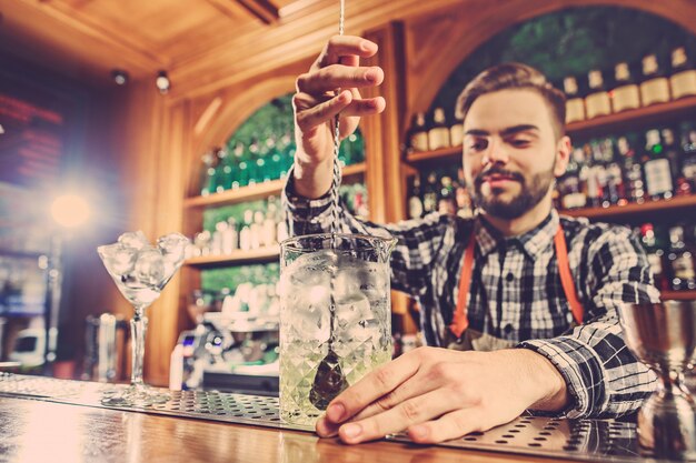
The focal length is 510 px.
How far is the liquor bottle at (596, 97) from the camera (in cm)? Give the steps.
Opposite edges: (595, 70), (599, 116)
Actual size ≈ 20.6 cm
Size in the image = √((599 − 595)² + (116 − 70)²) = 46 px
Distance = focal length × actual size / size in the image = 510 × 20.6 / 46 = 228.4 cm
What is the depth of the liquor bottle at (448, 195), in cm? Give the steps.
Opposite edges: (448, 176), (446, 213)
Actual size ≈ 18.9 cm
Size in the image = √((448 − 446)² + (213 − 176)²) = 37 px
Distance = focal length × actual size / size in the image = 510 × 18.9 / 37 = 260.5 cm
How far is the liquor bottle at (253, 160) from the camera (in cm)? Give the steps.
Opposite edges: (254, 137), (254, 183)
Actual size ≈ 30.2 cm
Size in the image = 183 − 137 = 46 px
Distance = focal length × actual size / size in the image = 510 × 30.2 / 46 = 334.8 cm
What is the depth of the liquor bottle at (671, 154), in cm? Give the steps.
Opposite edges: (664, 127), (675, 191)
Actual size ≈ 27.6 cm
Size in the image = √((675 − 664)² + (191 − 127)²) = 65 px
Distance = focal length × actual size / size in the image = 510 × 27.6 / 65 = 216.6 cm
